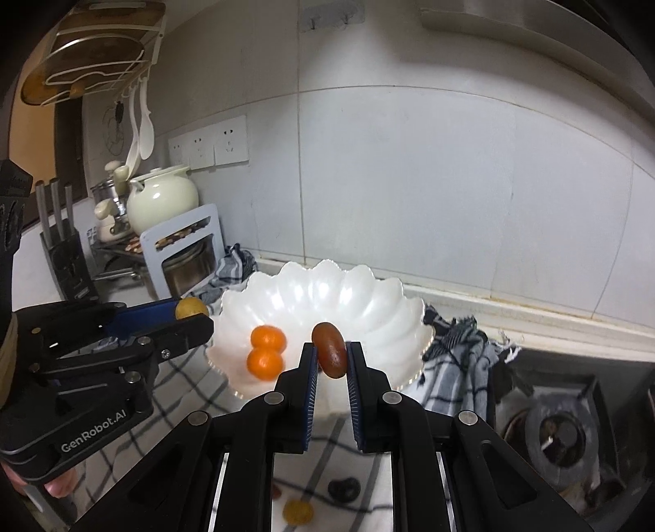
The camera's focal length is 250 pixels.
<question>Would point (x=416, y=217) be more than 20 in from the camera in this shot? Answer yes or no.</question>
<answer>No.</answer>
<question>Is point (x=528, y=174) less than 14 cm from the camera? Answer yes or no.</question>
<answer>No.</answer>
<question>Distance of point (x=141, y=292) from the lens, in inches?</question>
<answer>18.8</answer>
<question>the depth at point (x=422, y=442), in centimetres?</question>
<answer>5.6</answer>
